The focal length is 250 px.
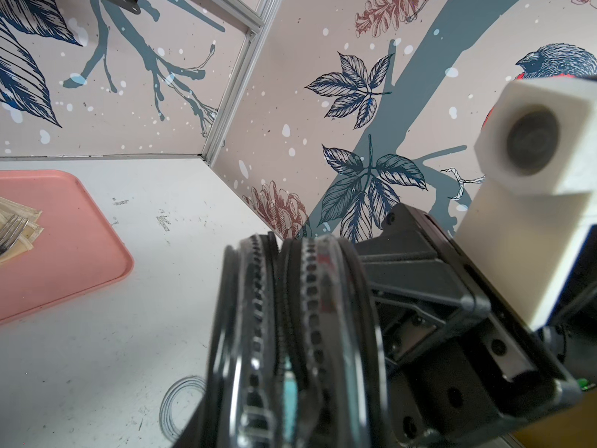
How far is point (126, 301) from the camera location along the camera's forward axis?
378 mm

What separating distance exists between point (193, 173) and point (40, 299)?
488 mm

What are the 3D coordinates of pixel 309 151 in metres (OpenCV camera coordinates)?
(0.028, -0.199, 0.737)

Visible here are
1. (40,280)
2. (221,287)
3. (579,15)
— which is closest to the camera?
(221,287)

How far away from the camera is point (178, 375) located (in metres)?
0.352

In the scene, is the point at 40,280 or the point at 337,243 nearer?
the point at 337,243

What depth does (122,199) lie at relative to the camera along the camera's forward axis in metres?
0.516

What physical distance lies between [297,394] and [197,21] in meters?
0.770

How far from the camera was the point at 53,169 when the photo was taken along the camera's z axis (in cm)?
46.9

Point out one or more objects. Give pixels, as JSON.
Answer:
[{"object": "coiled white cable", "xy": [177, 403]}]

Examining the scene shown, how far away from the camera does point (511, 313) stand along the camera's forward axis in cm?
11.1

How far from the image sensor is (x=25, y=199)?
390 millimetres

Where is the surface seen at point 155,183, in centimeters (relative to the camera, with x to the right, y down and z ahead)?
(-36.3, -9.5, 60.8)

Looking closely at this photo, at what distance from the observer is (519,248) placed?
10.8 centimetres

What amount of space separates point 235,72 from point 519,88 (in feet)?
2.725

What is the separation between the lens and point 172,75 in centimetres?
62.5

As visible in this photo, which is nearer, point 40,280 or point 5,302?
point 5,302

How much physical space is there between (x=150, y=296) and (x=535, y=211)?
18.48 inches
